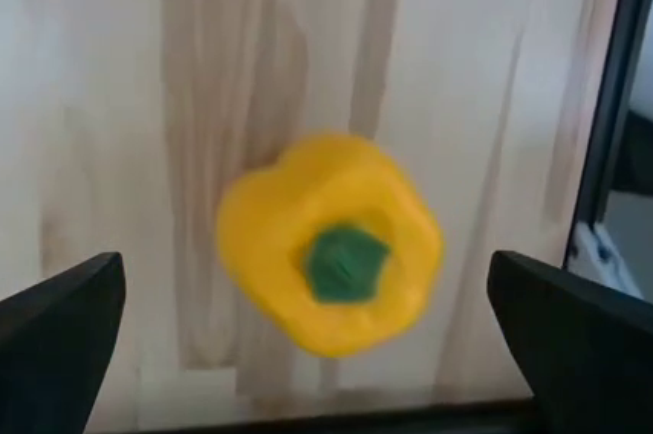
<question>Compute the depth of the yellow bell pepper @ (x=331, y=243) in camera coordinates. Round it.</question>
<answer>7 inches.</answer>
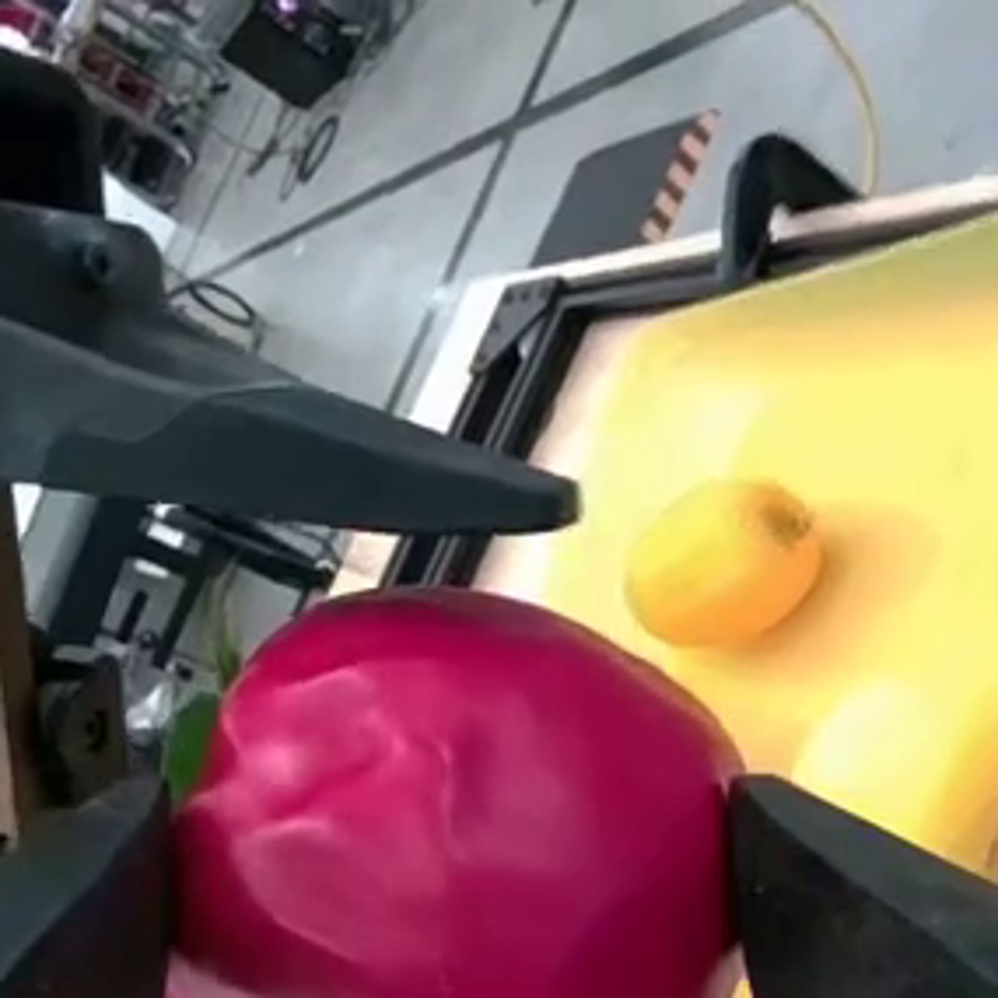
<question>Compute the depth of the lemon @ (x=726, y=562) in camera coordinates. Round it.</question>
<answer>17 inches.</answer>
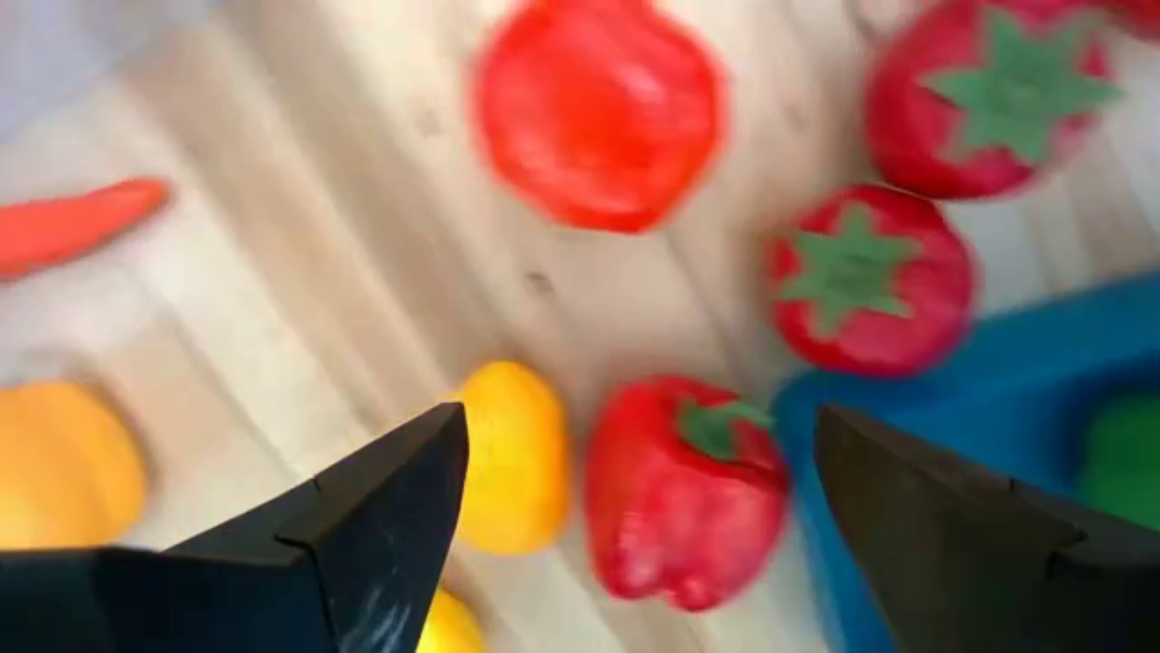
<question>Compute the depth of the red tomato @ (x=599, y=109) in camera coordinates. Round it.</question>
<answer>7 inches.</answer>
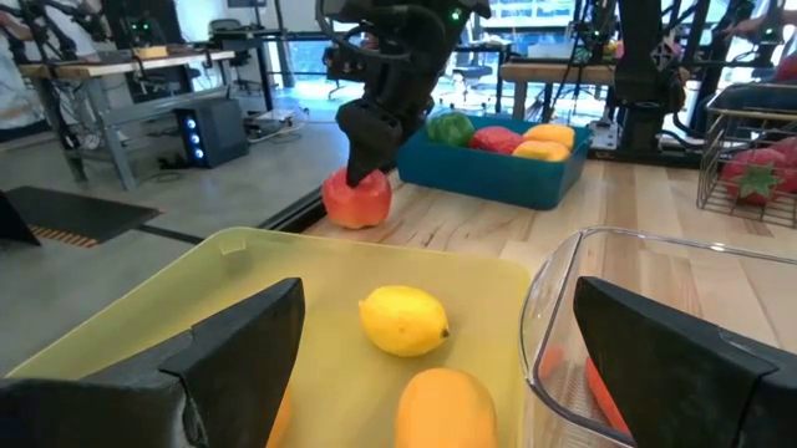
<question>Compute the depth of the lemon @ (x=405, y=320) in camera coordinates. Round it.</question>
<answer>11 inches.</answer>
